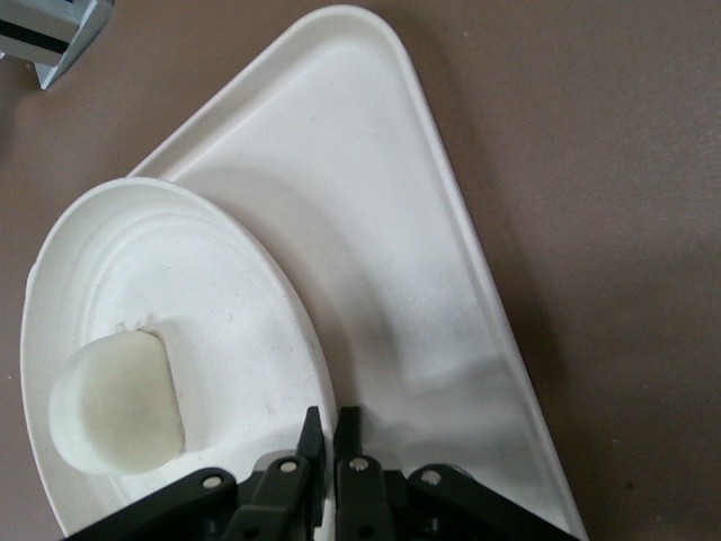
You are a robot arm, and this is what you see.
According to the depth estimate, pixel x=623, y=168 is 4.4 inches from the camera.
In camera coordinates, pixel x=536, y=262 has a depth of 4.9 inches.
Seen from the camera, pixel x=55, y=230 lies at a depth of 7.8 inches.
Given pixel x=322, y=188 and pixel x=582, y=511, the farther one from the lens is pixel x=322, y=188.
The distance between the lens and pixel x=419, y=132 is 5.4 inches.
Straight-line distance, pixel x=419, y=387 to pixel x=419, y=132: 3.2 inches.
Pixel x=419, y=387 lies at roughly 5.6 inches from the camera.
